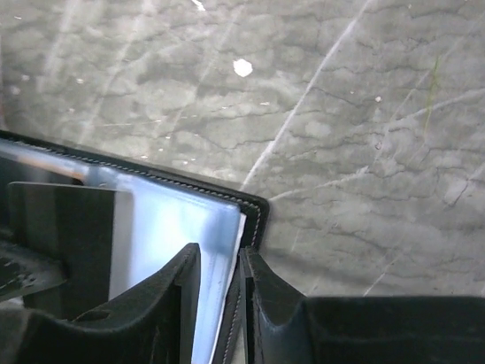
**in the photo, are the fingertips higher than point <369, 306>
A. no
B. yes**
B. yes

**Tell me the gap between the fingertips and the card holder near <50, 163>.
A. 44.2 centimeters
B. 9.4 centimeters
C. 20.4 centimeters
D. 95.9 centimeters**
B. 9.4 centimeters

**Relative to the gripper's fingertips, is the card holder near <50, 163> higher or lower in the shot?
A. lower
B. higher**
B. higher

